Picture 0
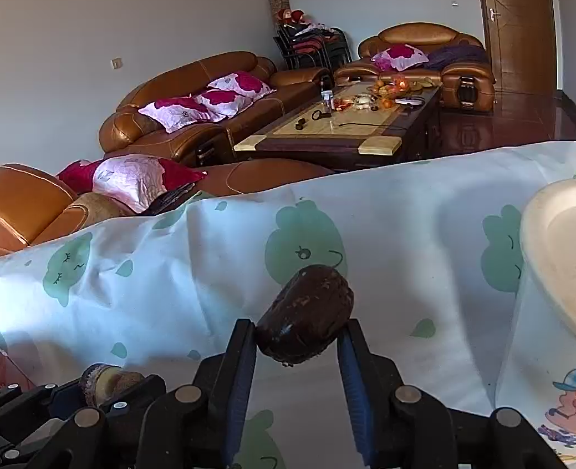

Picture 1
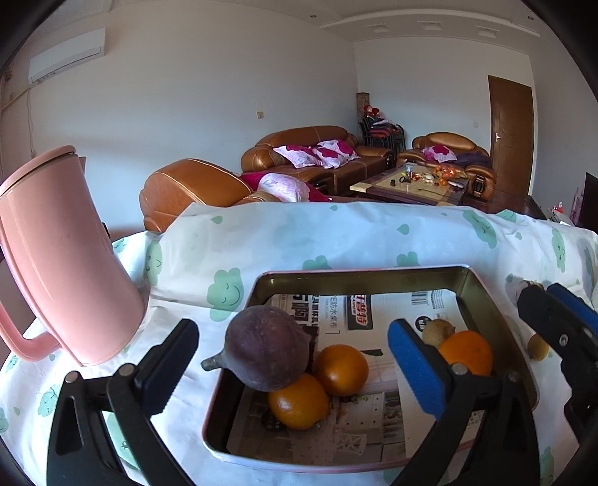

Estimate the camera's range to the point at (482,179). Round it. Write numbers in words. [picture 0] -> Nineteen centimetres
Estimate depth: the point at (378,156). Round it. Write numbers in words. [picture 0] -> One hundred twenty-three centimetres
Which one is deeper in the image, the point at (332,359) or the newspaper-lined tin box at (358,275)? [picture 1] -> The newspaper-lined tin box at (358,275)
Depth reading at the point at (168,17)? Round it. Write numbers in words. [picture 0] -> Two hundred sixty-two centimetres
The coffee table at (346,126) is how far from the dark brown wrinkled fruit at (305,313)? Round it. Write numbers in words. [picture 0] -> One hundred fifty-three centimetres
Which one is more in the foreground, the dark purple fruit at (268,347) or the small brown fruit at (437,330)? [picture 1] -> The dark purple fruit
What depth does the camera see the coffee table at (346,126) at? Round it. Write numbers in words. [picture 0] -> One hundred fifty-two centimetres
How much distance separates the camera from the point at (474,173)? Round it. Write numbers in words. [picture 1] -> Two hundred twenty centimetres
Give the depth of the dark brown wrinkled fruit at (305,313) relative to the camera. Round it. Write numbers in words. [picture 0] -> Eleven centimetres
